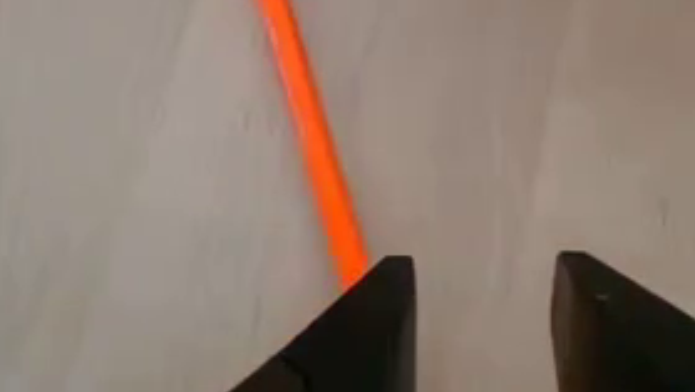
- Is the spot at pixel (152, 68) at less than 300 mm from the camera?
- Yes
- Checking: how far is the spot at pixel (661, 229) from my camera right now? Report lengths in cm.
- 19.9 cm
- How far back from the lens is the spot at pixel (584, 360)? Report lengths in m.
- 0.085 m
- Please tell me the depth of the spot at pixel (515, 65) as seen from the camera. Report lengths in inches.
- 8.0 in
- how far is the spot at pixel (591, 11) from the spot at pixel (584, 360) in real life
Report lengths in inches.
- 5.7 in
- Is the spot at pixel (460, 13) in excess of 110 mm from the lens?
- Yes
